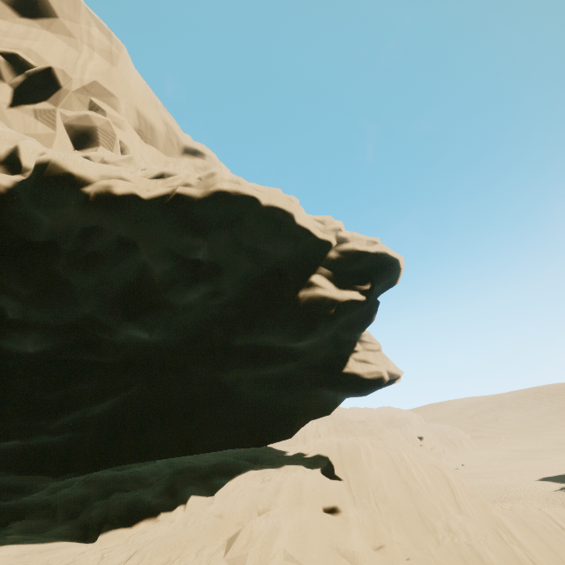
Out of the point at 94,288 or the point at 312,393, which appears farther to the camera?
the point at 312,393

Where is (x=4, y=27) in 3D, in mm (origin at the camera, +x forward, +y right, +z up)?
(17328, -17030, 15622)

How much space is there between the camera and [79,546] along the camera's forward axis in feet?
22.8

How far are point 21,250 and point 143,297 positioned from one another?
9.74 ft

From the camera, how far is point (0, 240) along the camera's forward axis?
6.68m

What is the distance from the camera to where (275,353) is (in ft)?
33.3

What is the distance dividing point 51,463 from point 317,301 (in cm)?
925

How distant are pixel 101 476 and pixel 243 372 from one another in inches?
306

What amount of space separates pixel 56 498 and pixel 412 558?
38.8 feet

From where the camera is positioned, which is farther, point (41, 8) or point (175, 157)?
point (175, 157)

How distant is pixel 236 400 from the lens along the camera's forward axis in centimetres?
1084

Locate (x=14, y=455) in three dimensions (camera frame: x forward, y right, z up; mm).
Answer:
(8000, -7588, -4912)

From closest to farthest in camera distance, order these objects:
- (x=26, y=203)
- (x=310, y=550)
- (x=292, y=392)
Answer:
(x=310, y=550)
(x=26, y=203)
(x=292, y=392)

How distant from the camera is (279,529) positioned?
526 cm

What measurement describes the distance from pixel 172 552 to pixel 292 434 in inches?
308

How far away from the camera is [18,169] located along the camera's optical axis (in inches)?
302

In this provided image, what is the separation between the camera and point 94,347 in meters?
8.64

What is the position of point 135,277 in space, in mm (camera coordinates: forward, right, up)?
(8305, -4321, 143)

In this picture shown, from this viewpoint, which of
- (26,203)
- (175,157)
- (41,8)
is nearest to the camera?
(26,203)

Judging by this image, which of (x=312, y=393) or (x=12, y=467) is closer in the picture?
(x=12, y=467)

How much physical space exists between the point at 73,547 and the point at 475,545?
12463mm

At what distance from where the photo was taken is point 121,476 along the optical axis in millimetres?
11594

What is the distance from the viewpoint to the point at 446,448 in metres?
68.0
